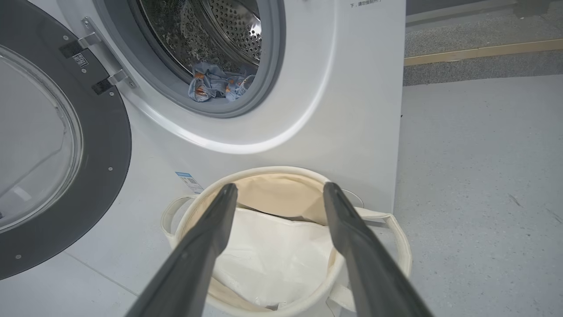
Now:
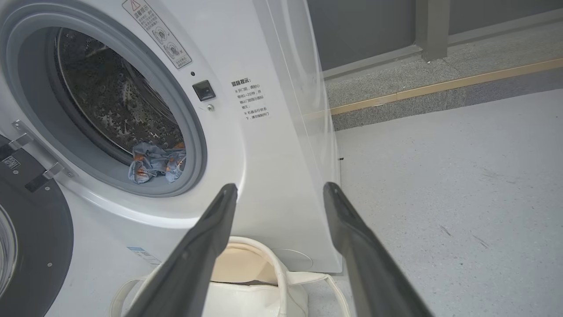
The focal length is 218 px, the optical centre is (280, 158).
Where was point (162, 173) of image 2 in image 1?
[222, 94]
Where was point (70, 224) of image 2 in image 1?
[131, 135]
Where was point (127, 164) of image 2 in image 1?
[187, 81]
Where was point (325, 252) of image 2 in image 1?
[382, 197]
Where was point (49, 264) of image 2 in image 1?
[110, 168]
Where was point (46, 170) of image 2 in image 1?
[110, 75]
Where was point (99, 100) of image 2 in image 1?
[161, 14]
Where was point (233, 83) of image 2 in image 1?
out of view
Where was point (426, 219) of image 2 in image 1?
[493, 187]
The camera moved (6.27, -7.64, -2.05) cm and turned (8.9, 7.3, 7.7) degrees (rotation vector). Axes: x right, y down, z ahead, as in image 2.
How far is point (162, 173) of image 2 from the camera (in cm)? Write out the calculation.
In image 1: (222, 94)
Lens distortion: small
Corrected for the turn = (222, 94) rotated by (-8.9, -7.3, -7.7) degrees = (187, 138)
Shift in y = 138 - 173 = -35 px
Pixels from centre = 138 - 158 = -20 px
Depth = (focal length * move down - pixels from centre * move ahead) / shift = (218 * (-7.64) - (-20) * (-2.05)) / (-35) = (-1665.52 - 41) / (-35) = -1706.52 / (-35) = 48.8 cm
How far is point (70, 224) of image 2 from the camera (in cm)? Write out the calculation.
In image 1: (131, 135)
Lens distortion: too large to triangulate
Depth ~ 46.5 cm
